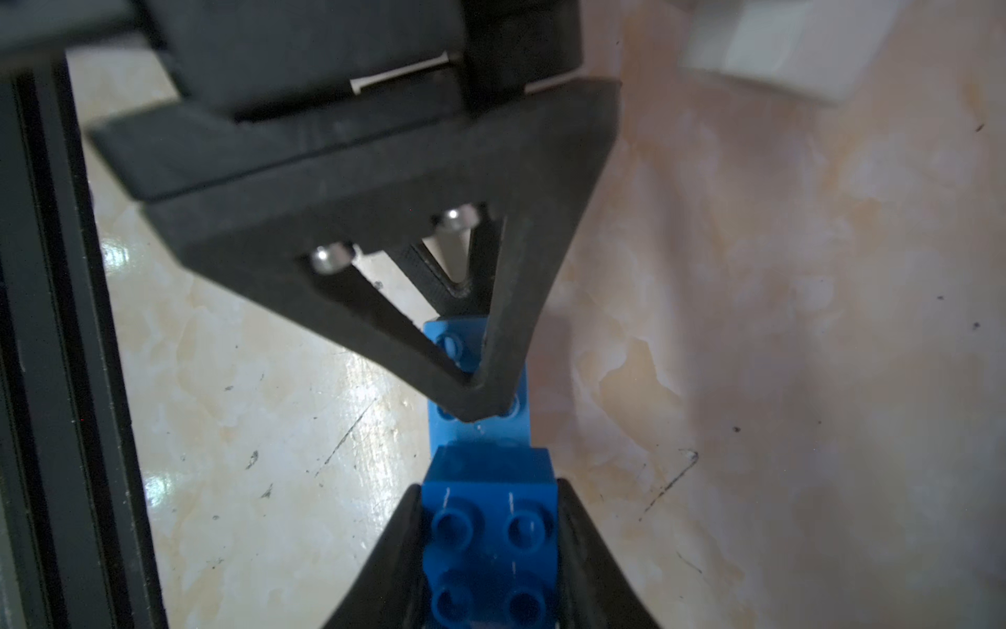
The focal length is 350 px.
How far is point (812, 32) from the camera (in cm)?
7.1
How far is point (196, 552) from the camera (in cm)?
15.3
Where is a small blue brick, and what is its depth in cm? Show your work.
Pixel: (490, 490)
Edge pixels: (430, 536), (555, 535)
Apparent span = √((555 - 430)² + (536 - 535)²) = 125 px
Physical span ≈ 2.7 cm
Depth = focal length · physical span / apparent span = 350 · 2.7 / 125 = 7.6 cm
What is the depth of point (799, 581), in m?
0.145
